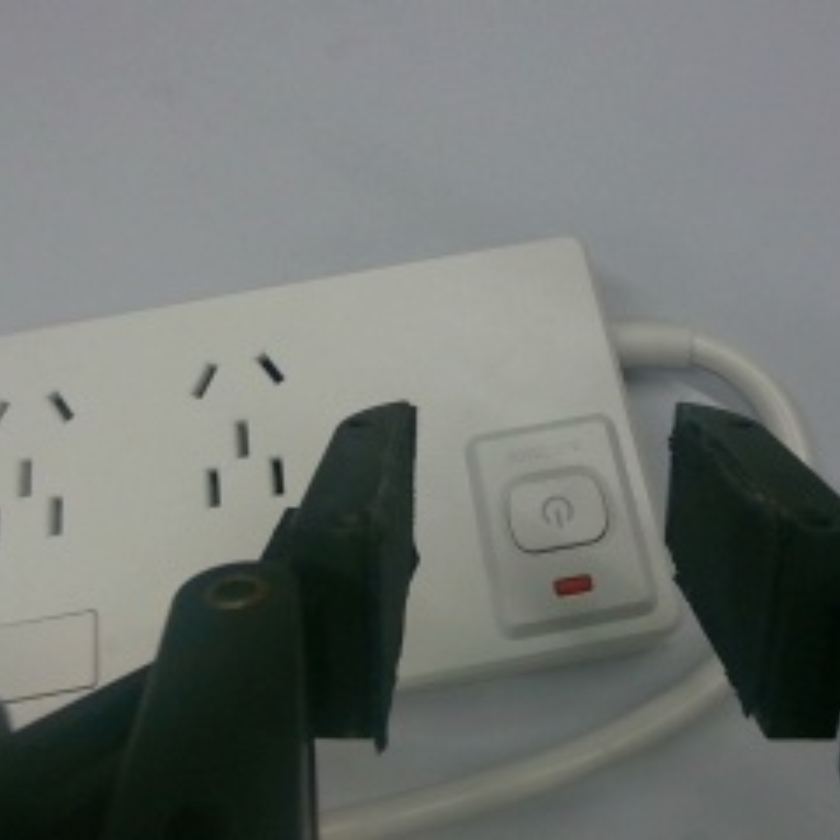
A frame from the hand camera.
Can you estimate how wide the power button located at column 554, row 502 actually is?

18mm

From the camera, how far is the small red light located at column 575, row 586?
A: 260mm
B: 928mm
C: 137mm
D: 491mm

C

how far is it the power button located at column 554, row 502 to the small red light located at column 575, row 586
A: 55mm
B: 30mm
C: 104mm
D: 16mm

D

The power button located at column 554, row 502 is how far from the camera?
A: 302mm
B: 143mm
C: 67mm
D: 32mm

B

